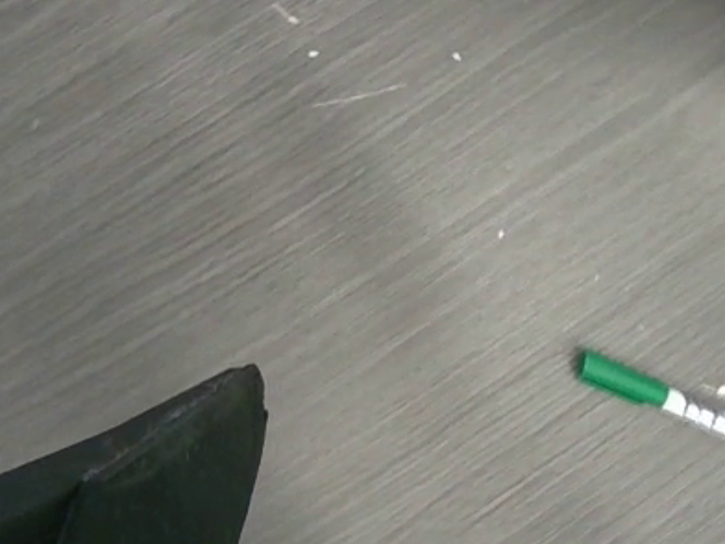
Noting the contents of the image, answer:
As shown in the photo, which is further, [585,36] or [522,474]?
[522,474]

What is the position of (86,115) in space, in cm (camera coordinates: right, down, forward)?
(-10.1, -5.8, 32.3)

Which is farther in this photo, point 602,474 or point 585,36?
point 602,474

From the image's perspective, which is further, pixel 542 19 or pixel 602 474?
pixel 602 474

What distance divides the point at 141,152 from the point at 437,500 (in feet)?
0.60

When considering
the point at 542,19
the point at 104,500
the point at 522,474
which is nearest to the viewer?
the point at 104,500

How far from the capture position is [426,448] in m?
0.34

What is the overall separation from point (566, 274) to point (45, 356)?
0.21 m

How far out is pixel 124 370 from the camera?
1.099 feet

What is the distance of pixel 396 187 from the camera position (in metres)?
0.33

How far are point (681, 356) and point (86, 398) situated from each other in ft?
0.81

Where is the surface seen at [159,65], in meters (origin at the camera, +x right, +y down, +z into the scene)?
(-0.074, -0.077, 0.321)

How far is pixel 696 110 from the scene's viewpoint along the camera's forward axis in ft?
1.05

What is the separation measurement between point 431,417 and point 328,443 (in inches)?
1.74

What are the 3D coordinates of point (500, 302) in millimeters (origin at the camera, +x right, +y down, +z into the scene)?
(58, 13, 331)

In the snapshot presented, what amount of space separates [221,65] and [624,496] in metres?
0.25

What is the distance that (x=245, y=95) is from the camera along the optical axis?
32.2 centimetres

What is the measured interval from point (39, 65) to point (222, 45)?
6.6 centimetres

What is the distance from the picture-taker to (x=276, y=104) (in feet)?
1.06

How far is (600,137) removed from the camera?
323mm

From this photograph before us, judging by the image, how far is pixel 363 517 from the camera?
1.124ft

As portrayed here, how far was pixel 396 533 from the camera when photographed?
1.127 ft

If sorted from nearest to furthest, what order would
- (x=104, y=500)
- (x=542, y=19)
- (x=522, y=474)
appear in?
1. (x=104, y=500)
2. (x=542, y=19)
3. (x=522, y=474)
